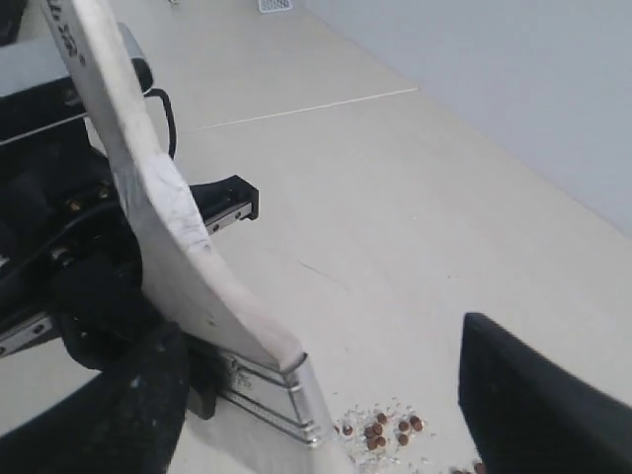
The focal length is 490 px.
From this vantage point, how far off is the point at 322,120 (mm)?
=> Close to 778 mm.
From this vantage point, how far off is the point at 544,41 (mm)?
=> Close to 600 mm.
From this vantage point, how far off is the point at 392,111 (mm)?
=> Close to 802 mm.
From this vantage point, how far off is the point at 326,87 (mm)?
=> Close to 876 mm.
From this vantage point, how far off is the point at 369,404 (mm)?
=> Close to 399 mm.
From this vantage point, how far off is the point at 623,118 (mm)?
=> Close to 527 mm.
